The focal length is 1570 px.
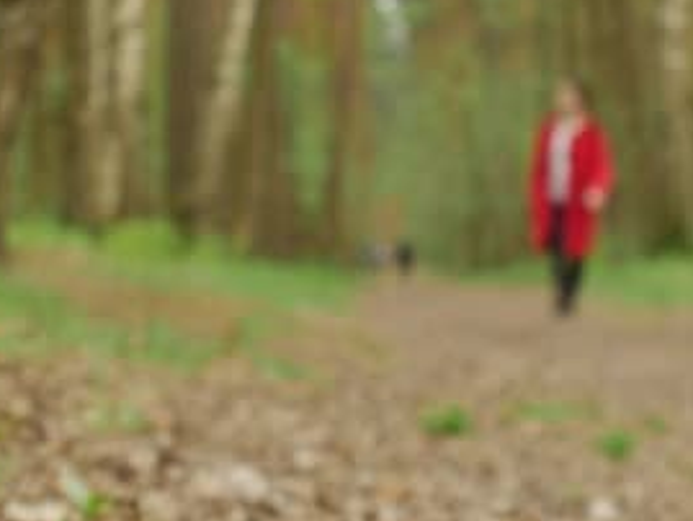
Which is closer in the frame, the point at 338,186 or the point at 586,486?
the point at 586,486

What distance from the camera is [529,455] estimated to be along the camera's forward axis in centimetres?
624

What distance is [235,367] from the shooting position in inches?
321

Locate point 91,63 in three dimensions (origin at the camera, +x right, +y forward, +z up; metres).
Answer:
(-2.94, 18.04, 2.28)

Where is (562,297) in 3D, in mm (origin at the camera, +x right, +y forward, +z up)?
(1828, 13540, -320)

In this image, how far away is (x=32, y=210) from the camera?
26.7 m

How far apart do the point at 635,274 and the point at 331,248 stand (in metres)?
7.64

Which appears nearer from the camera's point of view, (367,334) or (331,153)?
(367,334)

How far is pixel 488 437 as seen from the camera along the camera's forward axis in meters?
6.64

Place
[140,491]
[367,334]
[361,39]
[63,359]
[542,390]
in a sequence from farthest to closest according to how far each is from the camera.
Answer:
[361,39] > [367,334] > [542,390] > [63,359] > [140,491]

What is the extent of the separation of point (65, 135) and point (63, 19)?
2.05m

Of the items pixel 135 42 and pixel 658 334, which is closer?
pixel 658 334

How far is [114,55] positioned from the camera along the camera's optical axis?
686 inches

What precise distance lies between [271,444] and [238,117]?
1700cm

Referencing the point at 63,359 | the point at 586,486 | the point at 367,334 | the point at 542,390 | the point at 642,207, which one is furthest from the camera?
the point at 642,207

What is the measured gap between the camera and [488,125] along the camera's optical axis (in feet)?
126

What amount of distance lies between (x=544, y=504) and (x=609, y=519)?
27cm

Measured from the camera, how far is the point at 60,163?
2483cm

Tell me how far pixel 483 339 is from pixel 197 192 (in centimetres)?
655

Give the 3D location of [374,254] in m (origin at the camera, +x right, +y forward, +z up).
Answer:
(0.71, 40.26, 0.16)

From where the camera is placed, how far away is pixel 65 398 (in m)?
5.92

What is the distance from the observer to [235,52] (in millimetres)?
17827

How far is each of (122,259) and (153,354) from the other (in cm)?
667
